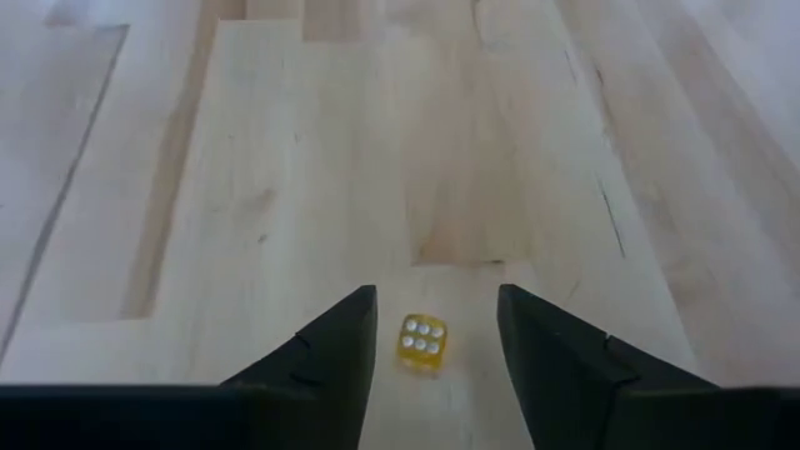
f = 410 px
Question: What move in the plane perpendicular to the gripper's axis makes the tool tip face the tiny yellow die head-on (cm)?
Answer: left by 0.4, down by 2.2

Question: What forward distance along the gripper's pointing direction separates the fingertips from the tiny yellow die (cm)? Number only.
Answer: 1.7

